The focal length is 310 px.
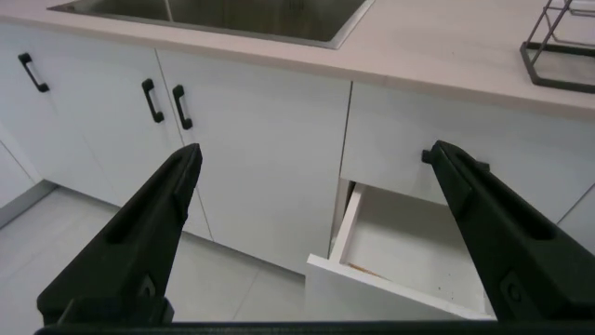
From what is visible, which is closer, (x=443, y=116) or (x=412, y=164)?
(x=443, y=116)

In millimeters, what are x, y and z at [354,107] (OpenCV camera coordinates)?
(98, -109, 512)

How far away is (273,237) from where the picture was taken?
845mm

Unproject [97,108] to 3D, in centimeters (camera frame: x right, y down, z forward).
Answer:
(-51.0, -16.3, 77.2)

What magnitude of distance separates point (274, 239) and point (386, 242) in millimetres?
305

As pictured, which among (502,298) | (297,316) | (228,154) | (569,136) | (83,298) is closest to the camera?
(83,298)

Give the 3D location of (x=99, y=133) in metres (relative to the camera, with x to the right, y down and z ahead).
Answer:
(-0.548, -0.107, 0.837)

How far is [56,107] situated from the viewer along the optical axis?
835 mm

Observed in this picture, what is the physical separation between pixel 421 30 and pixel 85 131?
0.902 metres

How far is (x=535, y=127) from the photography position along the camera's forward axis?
1.417ft

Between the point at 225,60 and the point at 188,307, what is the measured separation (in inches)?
30.19

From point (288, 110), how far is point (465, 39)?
36.4cm

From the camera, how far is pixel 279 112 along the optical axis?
22.61 inches

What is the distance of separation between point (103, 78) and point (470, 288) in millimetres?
933

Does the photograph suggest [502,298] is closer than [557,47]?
Yes

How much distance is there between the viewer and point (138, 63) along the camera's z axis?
2.045ft

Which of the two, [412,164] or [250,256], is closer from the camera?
[412,164]

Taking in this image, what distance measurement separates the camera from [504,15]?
2.284 ft

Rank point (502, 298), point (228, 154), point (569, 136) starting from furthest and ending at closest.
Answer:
point (228, 154)
point (569, 136)
point (502, 298)

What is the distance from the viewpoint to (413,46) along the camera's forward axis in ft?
1.766

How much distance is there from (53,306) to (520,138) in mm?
549

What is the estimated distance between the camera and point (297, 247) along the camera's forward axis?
83.3cm

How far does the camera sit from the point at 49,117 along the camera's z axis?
87.8 centimetres
